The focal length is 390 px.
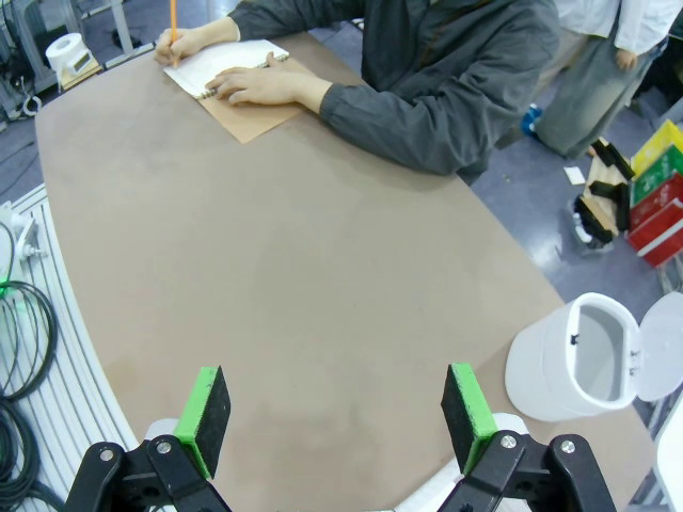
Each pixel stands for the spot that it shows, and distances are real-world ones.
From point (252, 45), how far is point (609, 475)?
3.258 ft

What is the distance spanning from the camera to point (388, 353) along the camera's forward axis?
1.526 feet

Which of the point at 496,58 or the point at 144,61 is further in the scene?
the point at 144,61

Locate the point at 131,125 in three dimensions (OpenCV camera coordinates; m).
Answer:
(-0.360, -0.241, 0.567)

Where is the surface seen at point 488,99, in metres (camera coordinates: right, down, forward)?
(0.212, -0.240, 0.498)

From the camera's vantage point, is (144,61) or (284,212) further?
(144,61)

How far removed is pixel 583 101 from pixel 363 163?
1.646 metres

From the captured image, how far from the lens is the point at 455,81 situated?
521mm

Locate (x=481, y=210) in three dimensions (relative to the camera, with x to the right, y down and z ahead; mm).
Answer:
(220, -87, 577)

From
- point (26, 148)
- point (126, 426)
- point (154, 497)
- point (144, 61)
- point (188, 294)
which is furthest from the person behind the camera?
point (26, 148)

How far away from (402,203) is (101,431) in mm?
590

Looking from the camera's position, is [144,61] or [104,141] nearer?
[104,141]

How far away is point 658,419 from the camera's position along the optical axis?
1360mm

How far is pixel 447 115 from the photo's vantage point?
0.525 meters

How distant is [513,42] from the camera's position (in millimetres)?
470

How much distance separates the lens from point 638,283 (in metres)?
1.699

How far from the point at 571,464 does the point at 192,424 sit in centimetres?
10.4

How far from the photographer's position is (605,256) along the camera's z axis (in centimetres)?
172.7

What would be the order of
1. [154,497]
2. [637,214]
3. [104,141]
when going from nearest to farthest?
[154,497], [104,141], [637,214]

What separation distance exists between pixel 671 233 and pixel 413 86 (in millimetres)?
1814

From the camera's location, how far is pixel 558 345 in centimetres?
36.5

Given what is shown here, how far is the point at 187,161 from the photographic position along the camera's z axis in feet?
1.799

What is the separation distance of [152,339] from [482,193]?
1.677 metres
